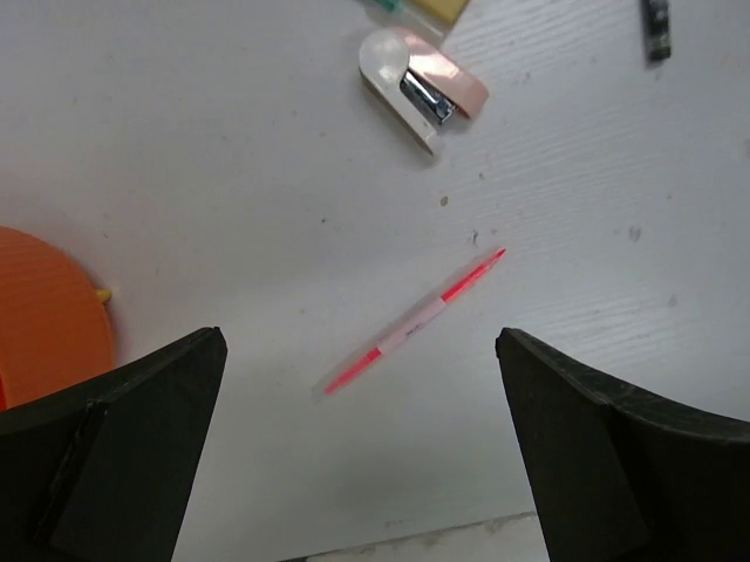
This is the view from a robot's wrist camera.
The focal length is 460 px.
Question: Which side of the fingers is the pen @ 428,313 on, and how far over?
Answer: 1.4 in right.

Question: Tell me how much farther the gripper must advance to line up with the pen @ 428,313.
Answer: Approximately 3.1 in.

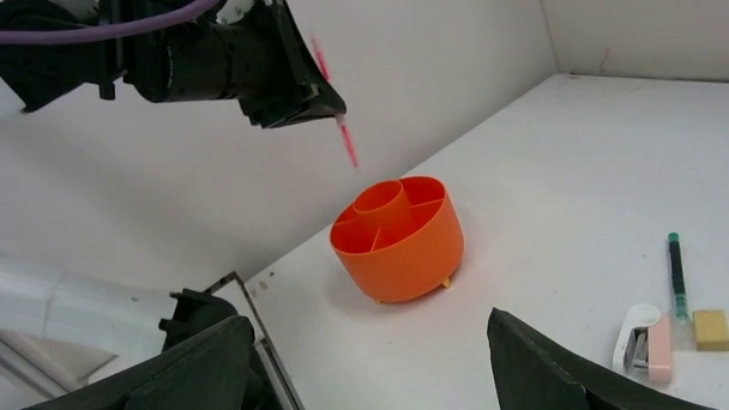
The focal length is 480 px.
Question: Which side of the fingers is the yellow eraser @ 712,336 on, and how far over?
Answer: 10.1 in right.

Question: Tell me how much farther the gripper must advance to line up with the orange cup @ 398,237.
Answer: Approximately 11.1 in.

